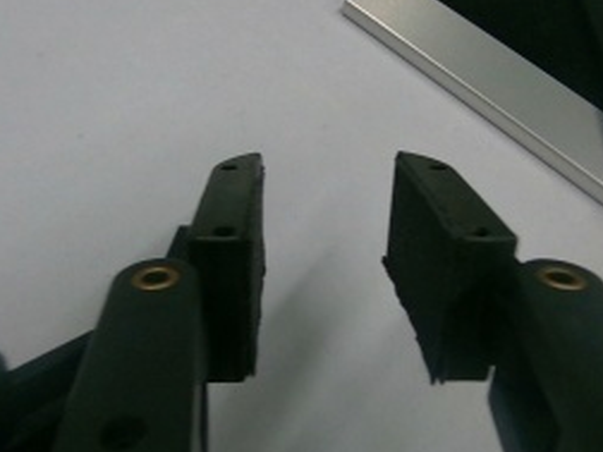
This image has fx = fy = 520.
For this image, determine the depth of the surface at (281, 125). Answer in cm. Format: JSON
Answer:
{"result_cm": 15.4}
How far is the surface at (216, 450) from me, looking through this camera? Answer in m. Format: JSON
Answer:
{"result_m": 0.106}
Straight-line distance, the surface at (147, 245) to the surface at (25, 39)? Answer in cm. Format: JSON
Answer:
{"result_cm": 8.2}
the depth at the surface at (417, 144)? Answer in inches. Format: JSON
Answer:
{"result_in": 6.3}
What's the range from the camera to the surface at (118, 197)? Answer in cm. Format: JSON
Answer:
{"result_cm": 13.3}
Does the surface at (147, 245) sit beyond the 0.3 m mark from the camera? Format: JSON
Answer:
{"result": false}
